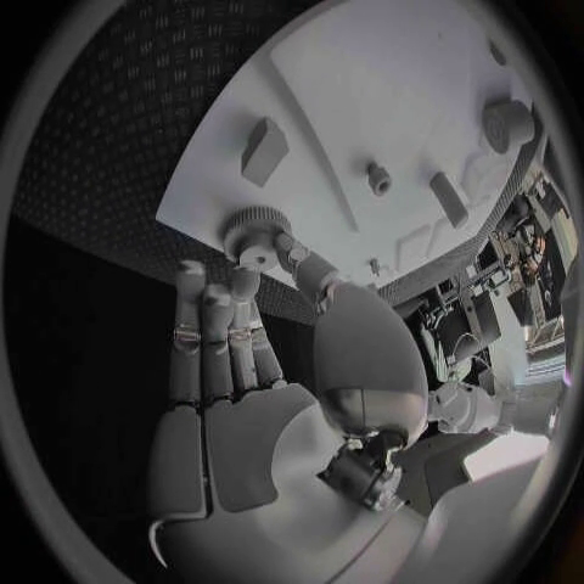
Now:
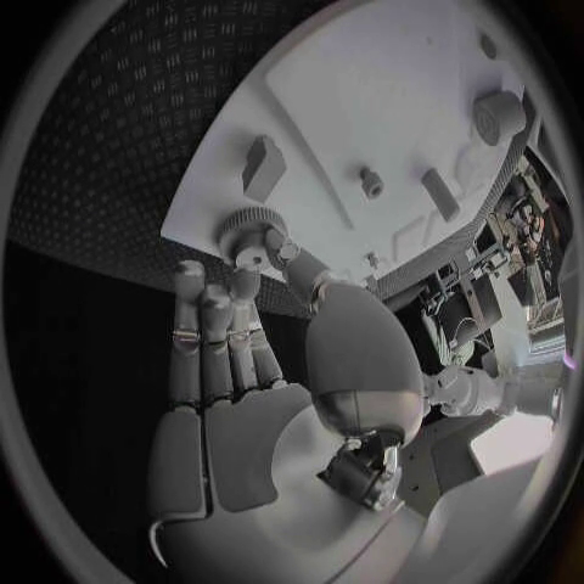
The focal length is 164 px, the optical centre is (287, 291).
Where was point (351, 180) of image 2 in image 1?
[357, 174]
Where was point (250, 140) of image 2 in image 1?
[252, 122]
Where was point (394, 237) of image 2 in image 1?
[398, 244]
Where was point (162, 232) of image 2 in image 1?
[157, 216]
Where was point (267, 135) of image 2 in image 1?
[270, 117]
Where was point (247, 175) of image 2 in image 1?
[246, 156]
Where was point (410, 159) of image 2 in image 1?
[419, 159]
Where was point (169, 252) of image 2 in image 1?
[166, 239]
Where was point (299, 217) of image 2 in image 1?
[301, 211]
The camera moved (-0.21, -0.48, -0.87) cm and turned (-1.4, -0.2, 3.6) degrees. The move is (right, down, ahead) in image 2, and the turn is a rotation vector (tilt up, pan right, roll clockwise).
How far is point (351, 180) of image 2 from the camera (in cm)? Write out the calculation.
In image 1: (357, 174)
Lens distortion: too large to triangulate
Depth ~ 9.7 cm
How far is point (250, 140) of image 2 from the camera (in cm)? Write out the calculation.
In image 1: (252, 122)
Lens distortion: too large to triangulate
Depth ~ 7.5 cm
